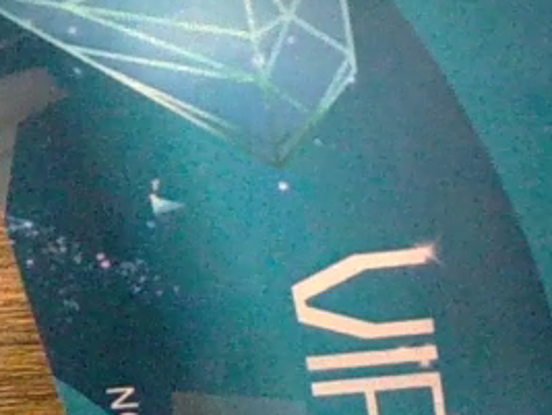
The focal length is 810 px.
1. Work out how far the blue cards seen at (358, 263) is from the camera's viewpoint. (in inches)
2.7 inches
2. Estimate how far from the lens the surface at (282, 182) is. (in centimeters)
6.6 centimeters
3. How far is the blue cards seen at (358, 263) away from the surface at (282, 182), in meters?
0.009 meters
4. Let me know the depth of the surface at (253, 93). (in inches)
2.5 inches
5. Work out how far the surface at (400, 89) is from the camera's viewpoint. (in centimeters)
6.1 centimeters
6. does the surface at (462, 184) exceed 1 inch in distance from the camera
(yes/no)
Yes
